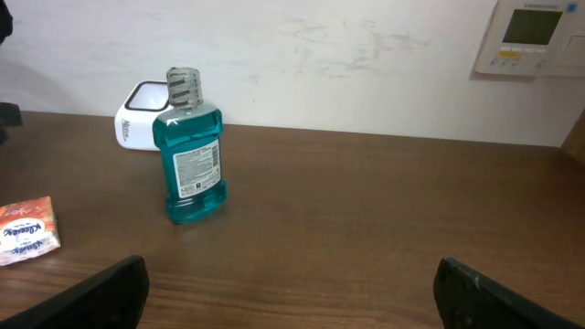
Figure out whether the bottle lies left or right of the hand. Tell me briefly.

Left, judging by the image.

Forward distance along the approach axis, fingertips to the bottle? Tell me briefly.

22.0 cm from the fingertips.

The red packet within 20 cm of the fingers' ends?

no

